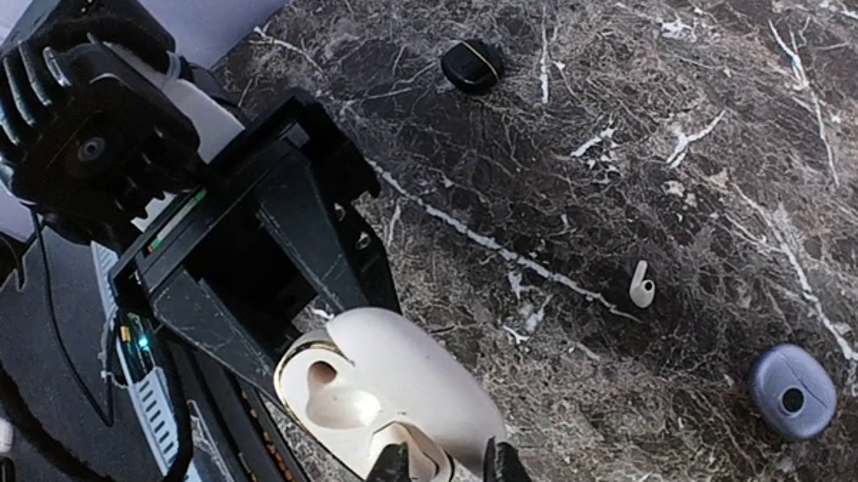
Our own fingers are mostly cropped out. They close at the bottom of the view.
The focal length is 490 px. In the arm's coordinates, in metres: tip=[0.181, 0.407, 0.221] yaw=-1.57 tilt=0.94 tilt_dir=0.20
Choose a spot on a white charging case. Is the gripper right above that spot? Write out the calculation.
White charging case: pixel (345, 379)
Spot straight below the gripper: (537, 449)
Error right in the image ~ -0.025 m
Error up in the image ~ 0.019 m
Image right, in the arm's axes = (cos(yaw), sin(yaw)) = (cos(-1.57), sin(-1.57)) = (0.001, -1.000)
Image up, in the arm's axes = (-sin(yaw), cos(yaw)) = (1.000, 0.001)
Move = error right * image right + error up * image up = -0.025 * (0.001, -1.000) + 0.019 * (1.000, 0.001) = (0.019, 0.025) m
Target = tip + move = (0.181, 0.407) + (0.019, 0.025) = (0.200, 0.432) m
Distance to move = sqrt(0.019**2 + 0.025**2) = 0.031 m
Lined up (within 0.02 m)? 0.031 >= 0.02, so no
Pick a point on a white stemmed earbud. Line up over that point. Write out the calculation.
White stemmed earbud: pixel (644, 286)
Spot straight below the gripper: (537, 449)
Error right in the image ~ 0.075 m
Error up in the image ~ 0.094 m
Image right, in the arm's axes = (cos(yaw), sin(yaw)) = (cos(-1.57), sin(-1.57)) = (0.001, -1.000)
Image up, in the arm's axes = (-sin(yaw), cos(yaw)) = (1.000, 0.001)
Move = error right * image right + error up * image up = 0.075 * (0.001, -1.000) + 0.094 * (1.000, 0.001) = (0.094, -0.075) m
Target = tip + move = (0.181, 0.407) + (0.094, -0.075) = (0.275, 0.332) m
Distance to move = sqrt(0.094**2 + (-0.075)**2) = 0.120 m
Lined up before moving (within 0.02 m)? 0.120 >= 0.02, so no
